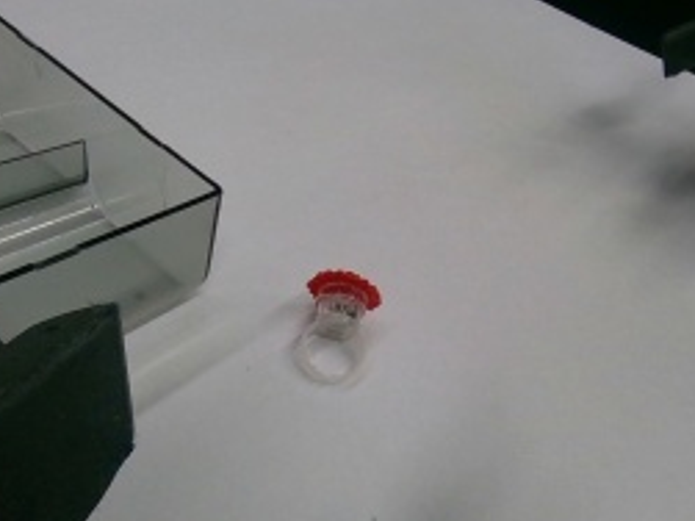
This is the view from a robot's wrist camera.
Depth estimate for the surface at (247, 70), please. roughly 31.6 centimeters
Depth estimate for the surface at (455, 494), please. roughly 16.0 centimeters
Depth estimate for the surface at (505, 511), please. roughly 15.9 centimeters
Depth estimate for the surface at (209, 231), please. roughly 16.8 centimeters
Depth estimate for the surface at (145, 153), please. roughly 17.4 centimeters
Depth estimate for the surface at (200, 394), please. roughly 16.5 centimeters
